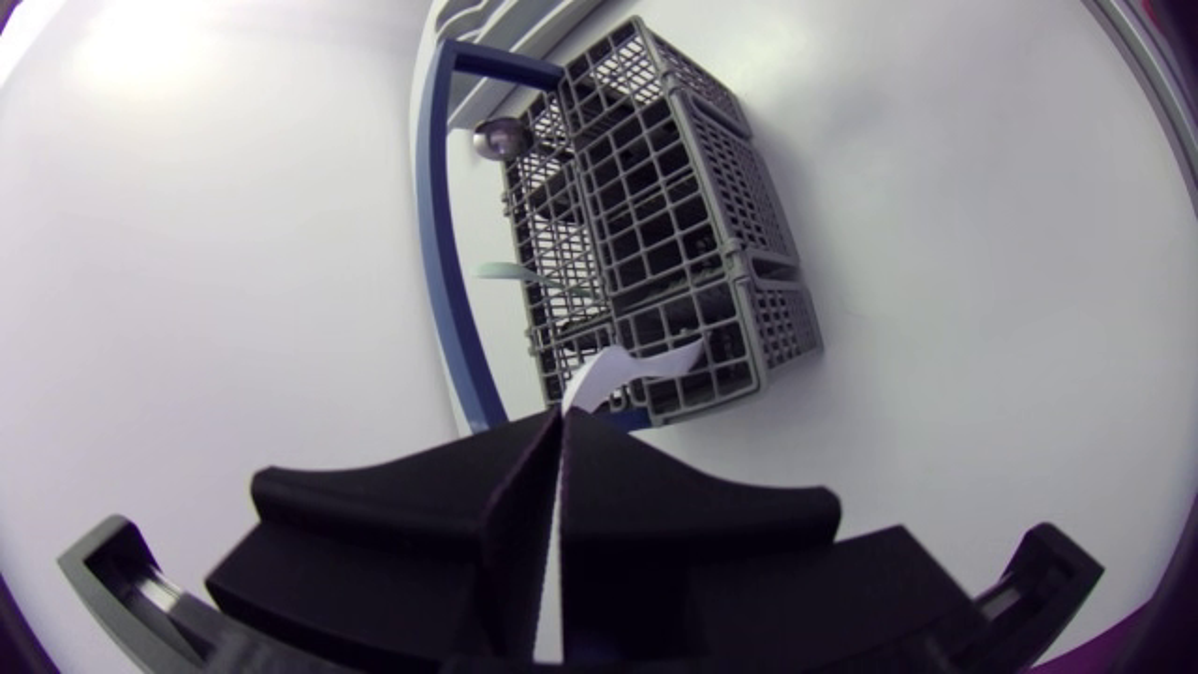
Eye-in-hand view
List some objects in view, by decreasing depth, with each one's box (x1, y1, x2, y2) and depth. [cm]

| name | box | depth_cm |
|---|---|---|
| metal spoon | [474, 118, 535, 161] | 26.0 |
| light green plastic utensil | [474, 262, 595, 300] | 23.2 |
| gray dishwasher cutlery basket | [504, 19, 822, 425] | 22.0 |

